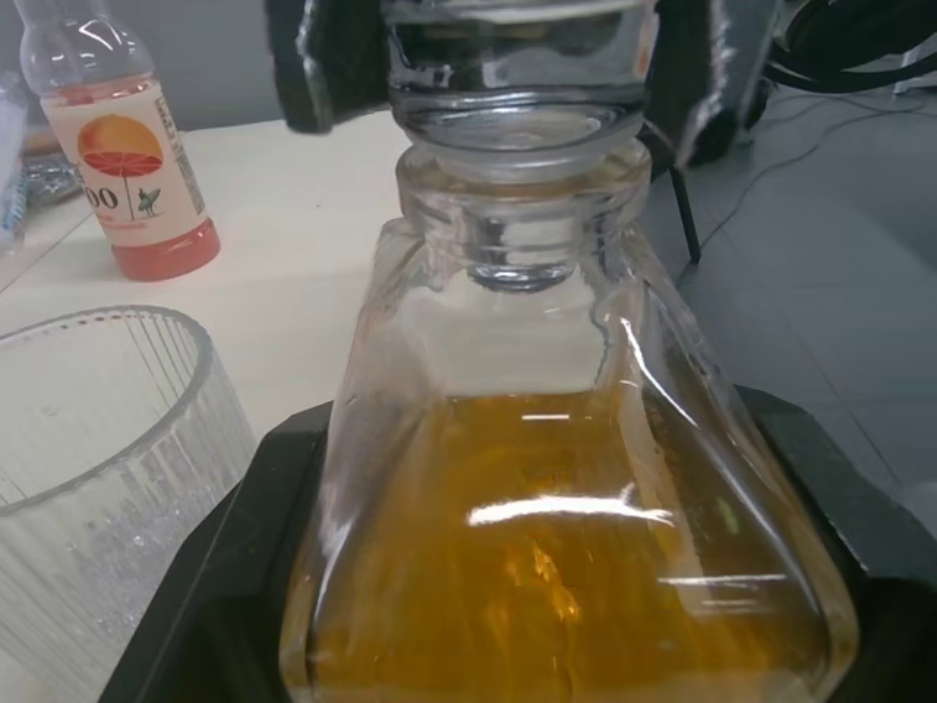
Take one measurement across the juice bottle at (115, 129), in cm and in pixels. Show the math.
Actual size ≈ 6.2 cm
Edge pixels: (65, 155), (165, 105)
Apparent size = sqrt((165 - 65)^2 + (155 - 105)^2) = 112 px
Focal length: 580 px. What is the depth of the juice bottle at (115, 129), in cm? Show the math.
Distance = focal length * actual size / apparent size = 580 * 6.2 / 112 = 32.1 cm
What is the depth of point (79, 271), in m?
0.381
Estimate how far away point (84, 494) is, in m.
0.098
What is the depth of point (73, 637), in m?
0.115
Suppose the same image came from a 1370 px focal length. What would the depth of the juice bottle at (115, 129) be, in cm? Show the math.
Distance = focal length * actual size / apparent size = 1370 * 6.2 / 112 = 75.8 cm
